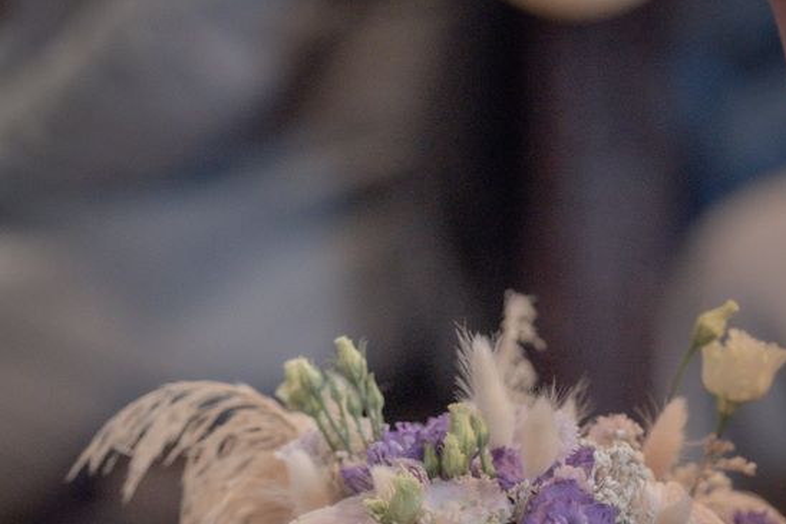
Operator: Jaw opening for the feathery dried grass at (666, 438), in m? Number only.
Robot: 0.016
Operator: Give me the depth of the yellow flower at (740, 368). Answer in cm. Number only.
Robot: 74.7
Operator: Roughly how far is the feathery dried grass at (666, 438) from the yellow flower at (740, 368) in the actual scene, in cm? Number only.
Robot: 4.3
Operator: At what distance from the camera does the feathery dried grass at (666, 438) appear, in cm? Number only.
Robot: 75.3
